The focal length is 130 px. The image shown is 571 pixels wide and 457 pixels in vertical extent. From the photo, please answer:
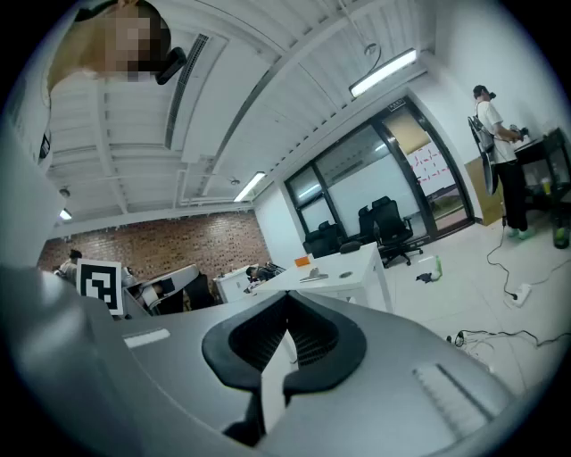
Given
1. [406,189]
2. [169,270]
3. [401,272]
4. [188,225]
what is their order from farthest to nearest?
1. [188,225]
2. [169,270]
3. [406,189]
4. [401,272]

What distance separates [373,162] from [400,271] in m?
2.071

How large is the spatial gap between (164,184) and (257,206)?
2.627 metres

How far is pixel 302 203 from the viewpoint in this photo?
3462 mm

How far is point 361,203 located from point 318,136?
165.9cm

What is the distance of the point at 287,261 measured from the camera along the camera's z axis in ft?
12.161

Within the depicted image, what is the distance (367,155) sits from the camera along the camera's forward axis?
2.332 metres

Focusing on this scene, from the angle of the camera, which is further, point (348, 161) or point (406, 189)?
point (348, 161)

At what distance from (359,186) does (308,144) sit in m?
1.439

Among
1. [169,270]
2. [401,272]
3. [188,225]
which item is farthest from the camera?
[188,225]

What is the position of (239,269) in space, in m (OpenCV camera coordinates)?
(-1.221, 1.089, 3.263)

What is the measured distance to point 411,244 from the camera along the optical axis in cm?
196.2

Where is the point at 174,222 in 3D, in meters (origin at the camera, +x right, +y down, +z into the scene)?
(-2.633, -0.091, 2.614)

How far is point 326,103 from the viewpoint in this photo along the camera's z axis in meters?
1.838

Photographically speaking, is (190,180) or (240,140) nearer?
(240,140)

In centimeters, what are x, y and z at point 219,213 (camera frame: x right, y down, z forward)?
(-189.4, -35.7, 350.5)

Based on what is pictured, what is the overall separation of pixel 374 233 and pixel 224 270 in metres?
3.341

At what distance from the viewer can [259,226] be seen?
4.287 m

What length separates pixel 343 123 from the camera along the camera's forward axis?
2.139 meters

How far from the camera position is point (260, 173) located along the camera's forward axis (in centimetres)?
256.6

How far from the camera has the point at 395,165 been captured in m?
2.023

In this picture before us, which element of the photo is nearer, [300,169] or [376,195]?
[376,195]

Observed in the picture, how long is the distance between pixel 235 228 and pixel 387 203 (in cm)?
368.9
